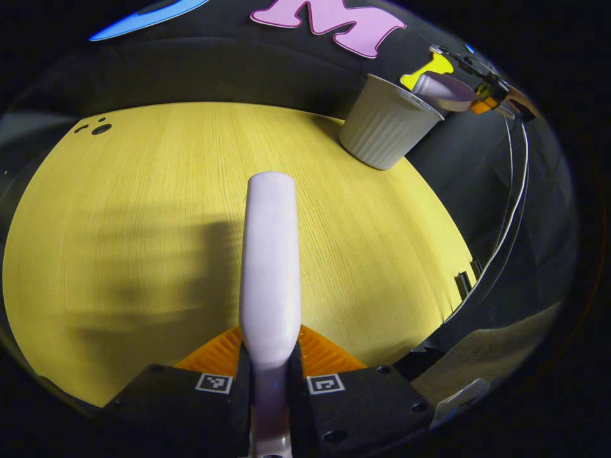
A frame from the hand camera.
what depth is the spot at [379, 254] at 30.9 centimeters
So how far away from us is the spot at [225, 345] in this picture? 9.7 centimeters
Tell me the distance from the viewpoint to the spot at [180, 364]. 6.9 centimeters
Is it the spot at [280, 277] or the spot at [237, 117] that's closer to the camera? the spot at [280, 277]
Can you tell how far the spot at [408, 348] is from the camera? 24.0 centimeters
Measure how far the spot at [180, 364] and the spot at [225, 345] are from each other. 3.3 centimeters
If you stretched a string from the spot at [310, 264] straight to the spot at [379, 254], how long would it be? 12.8 centimeters
the depth at the spot at [310, 264]? 24.9 centimeters
